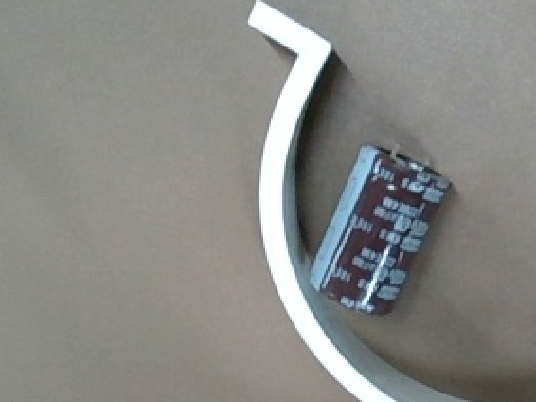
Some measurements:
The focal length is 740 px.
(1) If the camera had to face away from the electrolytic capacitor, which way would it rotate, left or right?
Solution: Left
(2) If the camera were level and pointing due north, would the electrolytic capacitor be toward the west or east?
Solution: East
